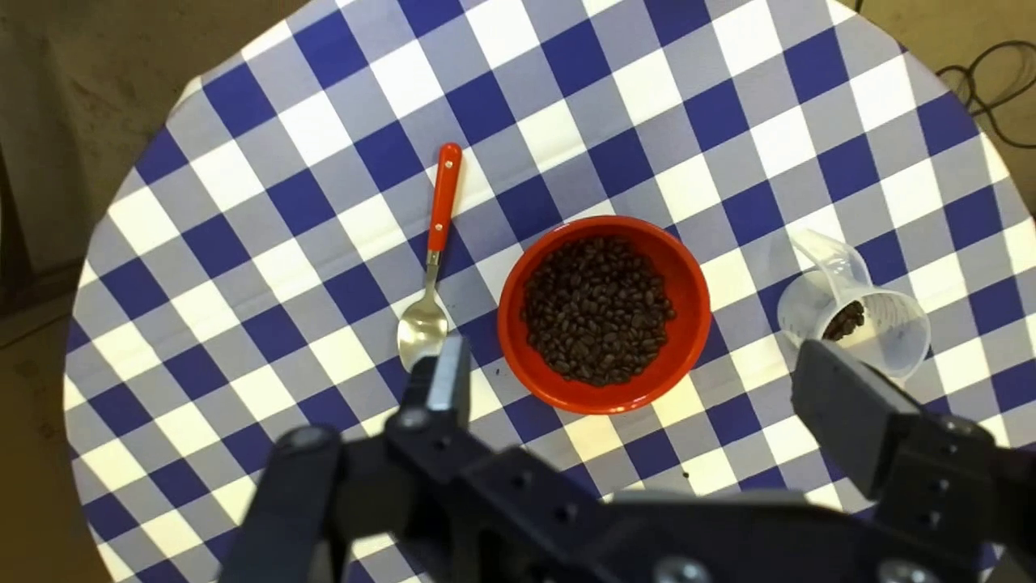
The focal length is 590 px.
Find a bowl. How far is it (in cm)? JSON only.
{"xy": [686, 292], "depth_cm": 48.2}
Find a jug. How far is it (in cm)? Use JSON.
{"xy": [801, 305], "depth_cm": 48.7}
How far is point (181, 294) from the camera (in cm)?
51.4
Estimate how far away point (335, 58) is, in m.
0.455
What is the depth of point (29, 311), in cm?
97.2
